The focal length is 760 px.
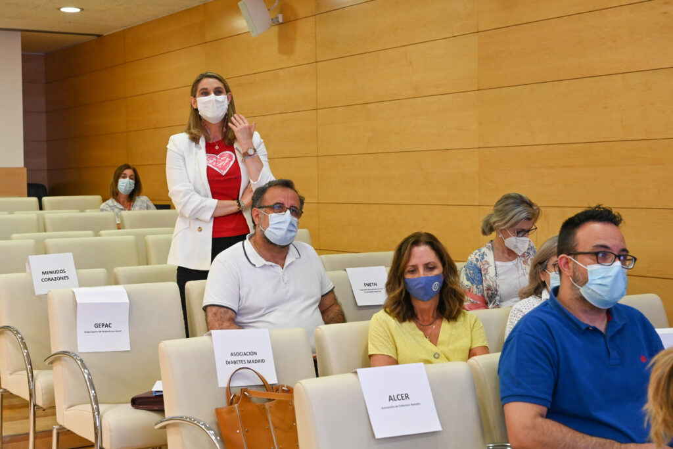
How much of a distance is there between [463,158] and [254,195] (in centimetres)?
278

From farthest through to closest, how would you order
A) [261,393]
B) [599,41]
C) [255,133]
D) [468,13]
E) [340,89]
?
1. [340,89]
2. [468,13]
3. [599,41]
4. [255,133]
5. [261,393]

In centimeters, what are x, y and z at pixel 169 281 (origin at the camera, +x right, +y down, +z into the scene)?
(-89, 30, 403)

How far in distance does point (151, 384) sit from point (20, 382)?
794mm

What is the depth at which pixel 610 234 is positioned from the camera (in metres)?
2.26

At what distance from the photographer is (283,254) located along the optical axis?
130 inches

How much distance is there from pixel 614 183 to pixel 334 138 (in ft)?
9.68

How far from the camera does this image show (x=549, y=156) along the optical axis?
518 cm

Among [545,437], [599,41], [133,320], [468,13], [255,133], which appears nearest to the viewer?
[545,437]

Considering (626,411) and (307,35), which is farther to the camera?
(307,35)

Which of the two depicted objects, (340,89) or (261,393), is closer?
(261,393)

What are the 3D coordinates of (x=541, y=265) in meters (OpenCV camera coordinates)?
(0.82, 0.16, 3.01)

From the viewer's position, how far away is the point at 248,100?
26.9 ft

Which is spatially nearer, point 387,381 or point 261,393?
point 387,381

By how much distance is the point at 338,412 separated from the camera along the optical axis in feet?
6.23

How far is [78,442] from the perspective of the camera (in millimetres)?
4043

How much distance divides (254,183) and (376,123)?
303 centimetres

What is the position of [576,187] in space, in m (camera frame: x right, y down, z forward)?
(1.59, -0.24, 5.02)

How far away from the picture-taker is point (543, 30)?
5188mm

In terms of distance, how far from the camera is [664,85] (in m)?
4.52

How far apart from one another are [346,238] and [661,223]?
309cm

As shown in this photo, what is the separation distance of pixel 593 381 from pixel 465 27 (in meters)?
4.15

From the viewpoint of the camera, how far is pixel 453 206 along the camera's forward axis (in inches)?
235
